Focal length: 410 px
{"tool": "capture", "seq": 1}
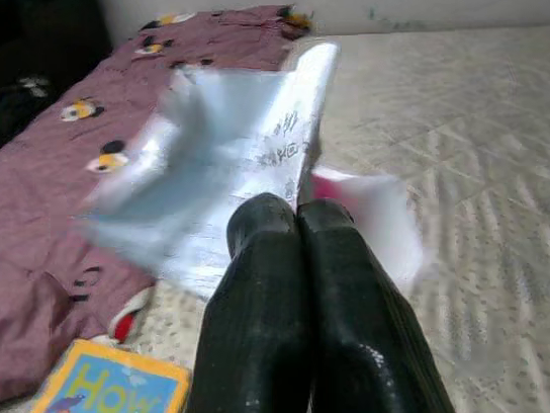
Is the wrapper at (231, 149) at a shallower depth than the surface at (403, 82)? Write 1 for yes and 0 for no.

1

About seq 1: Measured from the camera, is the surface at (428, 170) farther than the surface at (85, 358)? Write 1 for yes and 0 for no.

1

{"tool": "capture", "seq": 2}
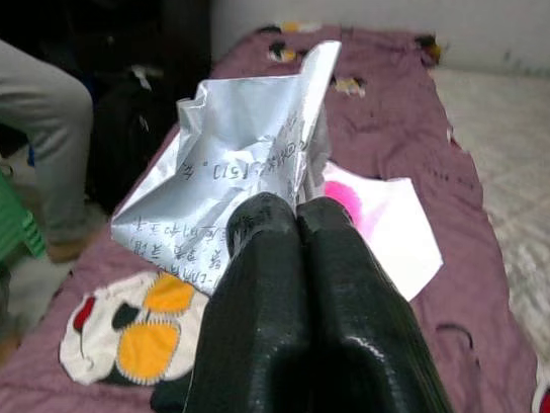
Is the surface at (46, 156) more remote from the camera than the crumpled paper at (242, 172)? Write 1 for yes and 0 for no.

1

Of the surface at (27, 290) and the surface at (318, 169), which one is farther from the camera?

the surface at (27, 290)

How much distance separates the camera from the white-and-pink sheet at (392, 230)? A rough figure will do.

6 inches

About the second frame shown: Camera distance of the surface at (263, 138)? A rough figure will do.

6 inches

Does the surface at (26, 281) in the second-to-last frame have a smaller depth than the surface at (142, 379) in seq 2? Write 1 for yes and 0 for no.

0

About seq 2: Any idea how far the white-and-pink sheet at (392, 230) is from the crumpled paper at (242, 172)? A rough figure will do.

2 inches

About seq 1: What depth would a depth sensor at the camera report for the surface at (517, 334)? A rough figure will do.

18 inches

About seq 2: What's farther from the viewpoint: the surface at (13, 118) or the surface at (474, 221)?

the surface at (13, 118)

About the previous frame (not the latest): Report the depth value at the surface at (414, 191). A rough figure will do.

27 inches

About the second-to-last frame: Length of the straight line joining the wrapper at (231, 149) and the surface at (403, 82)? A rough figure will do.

37 inches

